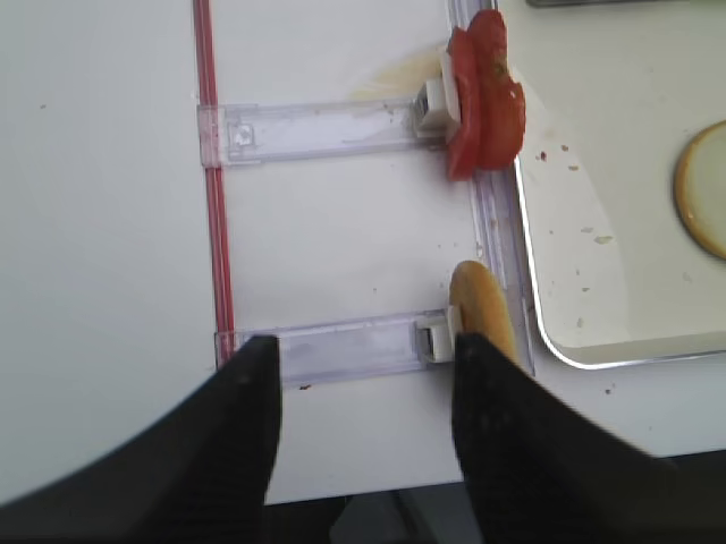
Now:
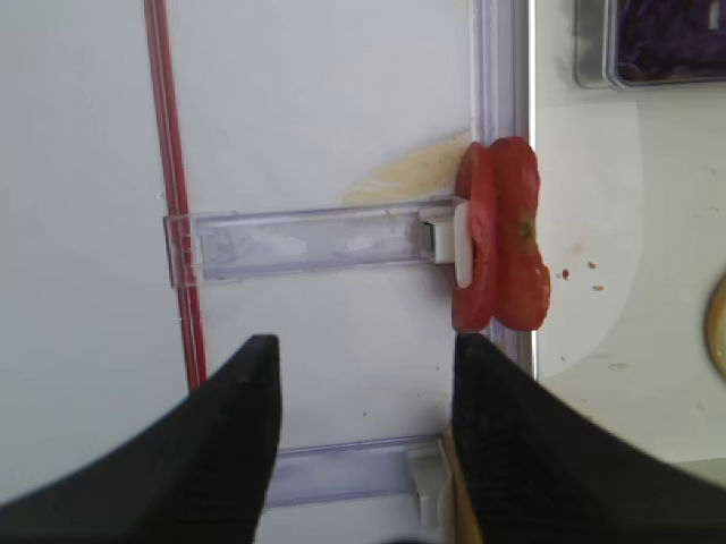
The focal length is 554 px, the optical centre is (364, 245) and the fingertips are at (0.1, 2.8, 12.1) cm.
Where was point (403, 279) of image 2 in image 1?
[403, 164]
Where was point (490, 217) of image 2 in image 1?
[471, 66]
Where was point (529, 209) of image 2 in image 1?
[500, 50]
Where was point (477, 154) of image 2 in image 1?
[455, 29]
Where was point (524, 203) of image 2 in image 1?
[495, 45]
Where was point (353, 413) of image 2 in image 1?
[363, 288]
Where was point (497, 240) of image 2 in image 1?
[478, 81]
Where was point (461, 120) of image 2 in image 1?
[441, 35]
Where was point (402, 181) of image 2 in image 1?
[397, 83]
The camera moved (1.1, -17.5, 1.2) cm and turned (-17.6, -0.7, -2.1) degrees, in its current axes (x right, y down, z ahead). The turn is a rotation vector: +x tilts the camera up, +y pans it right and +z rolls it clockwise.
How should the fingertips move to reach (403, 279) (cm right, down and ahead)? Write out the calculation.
In image 1: (403, 164)
Lens distortion: small
Without the rotation = (403, 164) rotated by (17.6, 0.7, 2.1) degrees = (421, -23)
Parallax in y = -23 - 279 = -302 px
Pixels from centre = -23 - 245 = -268 px
Depth = (focal length * move down - pixels from centre * move ahead) / parallax = (554 * (-17.5) - (-268) * 1.2) / (-302) = (-9695 - (-321.6)) / (-302) = -9373.4 / (-302) = 31.0 cm
Right of the camera = (x - centre x) * depth / focal length = (403 - 364) * 31.0 / 554 = 2.2 cm
Down from the camera = (y - centre y) * depth / focal length = (279 - 245) * 31.0 / 554 = 1.9 cm
Offset = (right, down, depth) - fingertips = (2.2, 1.9, 31.0) - (0.1, 2.8, 12.1) = (2.1, -0.9, 18.9) cm
Between the fingers? no
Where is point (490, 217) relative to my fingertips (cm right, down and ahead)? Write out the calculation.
In image 1: (471, 66)
Lens distortion: small
Without the rotation = (471, 66) rotated by (17.6, 0.7, 2.1) degrees = (508, -146)
Parallax in y = -146 - 217 = -363 px
Pixels from centre = -146 - 245 = -391 px
Depth = (focal length * move down - pixels from centre * move ahead) / parallax = (554 * (-17.5) - (-391) * 1.2) / (-363) = (-9695 - (-469.2)) / (-363) = -9225.8 / (-363) = 25.4 cm
Right of the camera = (x - centre x) * depth / focal length = (490 - 364) * 25.4 / 554 = 5.8 cm
Down from the camera = (y - centre y) * depth / focal length = (217 - 245) * 25.4 / 554 = -1.3 cm
Offset = (right, down, depth) - fingertips = (5.8, -1.3, 25.4) - (0.1, 2.8, 12.1) = (5.7, -4.1, 13.3) cm
Between the fingers? no
